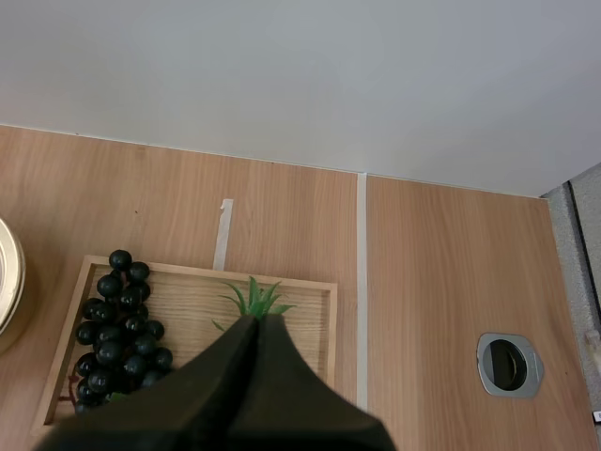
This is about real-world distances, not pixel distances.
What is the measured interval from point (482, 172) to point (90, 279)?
464 mm

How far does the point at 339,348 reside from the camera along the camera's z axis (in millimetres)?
395

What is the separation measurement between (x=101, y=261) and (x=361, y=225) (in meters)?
0.29

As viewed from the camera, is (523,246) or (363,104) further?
(523,246)

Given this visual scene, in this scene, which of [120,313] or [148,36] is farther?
[120,313]

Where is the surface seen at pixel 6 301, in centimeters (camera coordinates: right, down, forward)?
(-24.2, 5.9, 29.4)

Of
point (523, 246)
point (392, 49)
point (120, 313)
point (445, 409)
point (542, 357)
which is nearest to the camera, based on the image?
point (392, 49)

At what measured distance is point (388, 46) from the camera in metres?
0.29

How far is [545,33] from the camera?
0.876 feet

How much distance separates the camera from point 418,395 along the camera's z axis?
0.39 m

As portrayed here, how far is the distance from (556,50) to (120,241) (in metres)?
0.44

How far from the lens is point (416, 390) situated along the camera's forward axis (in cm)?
39.2

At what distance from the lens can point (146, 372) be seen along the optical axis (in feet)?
1.03

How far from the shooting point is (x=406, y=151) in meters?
0.42

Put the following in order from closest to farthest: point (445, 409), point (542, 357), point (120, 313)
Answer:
point (120, 313) → point (445, 409) → point (542, 357)

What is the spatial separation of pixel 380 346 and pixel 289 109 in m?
0.27

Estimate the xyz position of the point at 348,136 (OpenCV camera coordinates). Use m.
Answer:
(0.051, -0.103, 0.404)

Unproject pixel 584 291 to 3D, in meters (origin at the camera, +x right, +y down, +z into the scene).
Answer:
(0.346, 0.077, 0.443)

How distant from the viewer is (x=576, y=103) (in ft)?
1.09

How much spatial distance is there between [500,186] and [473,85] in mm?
212

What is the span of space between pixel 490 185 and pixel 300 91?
298mm

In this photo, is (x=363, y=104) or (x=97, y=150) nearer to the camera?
(x=363, y=104)

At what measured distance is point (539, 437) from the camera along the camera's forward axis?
1.295 ft
